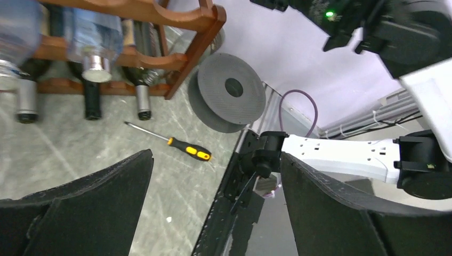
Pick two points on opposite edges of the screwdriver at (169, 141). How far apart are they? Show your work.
Actual size ≈ 19.7 cm
Opposite edges: (124, 123), (210, 157)
Apparent size = √((210 − 124)² + (157 − 123)²) = 92 px
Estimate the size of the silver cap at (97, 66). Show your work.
Actual size ≈ 3.6 cm
Opposite edges: (97, 55), (97, 82)
Apparent size = 82 − 55 = 27 px
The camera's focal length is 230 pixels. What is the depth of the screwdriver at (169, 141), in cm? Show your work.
Depth = focal length × actual size ÷ apparent size = 230 × 19.7 ÷ 92 = 49.2 cm
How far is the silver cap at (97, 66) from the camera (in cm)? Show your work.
Depth = focal length × actual size ÷ apparent size = 230 × 3.6 ÷ 27 = 30.7 cm
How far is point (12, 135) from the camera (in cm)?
37.9
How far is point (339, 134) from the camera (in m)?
0.748
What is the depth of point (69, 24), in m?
0.307
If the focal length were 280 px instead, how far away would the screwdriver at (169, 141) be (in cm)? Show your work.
Depth = focal length × actual size ÷ apparent size = 280 × 19.7 ÷ 92 = 60.0 cm
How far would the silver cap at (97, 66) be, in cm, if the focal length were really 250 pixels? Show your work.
Depth = focal length × actual size ÷ apparent size = 250 × 3.6 ÷ 27 = 33.3 cm
